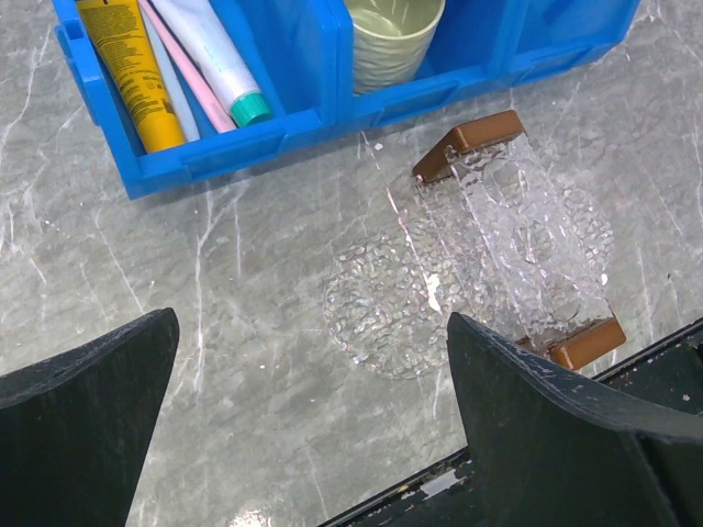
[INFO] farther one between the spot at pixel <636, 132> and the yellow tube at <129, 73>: the spot at pixel <636, 132>
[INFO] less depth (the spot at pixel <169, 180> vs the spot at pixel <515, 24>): the spot at pixel <169, 180>
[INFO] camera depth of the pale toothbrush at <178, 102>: 36 cm
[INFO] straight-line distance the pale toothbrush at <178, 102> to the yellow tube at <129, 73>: 4 cm
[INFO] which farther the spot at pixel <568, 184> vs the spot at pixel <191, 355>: the spot at pixel <568, 184>
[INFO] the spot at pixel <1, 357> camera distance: 29 cm
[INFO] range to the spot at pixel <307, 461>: 34 cm
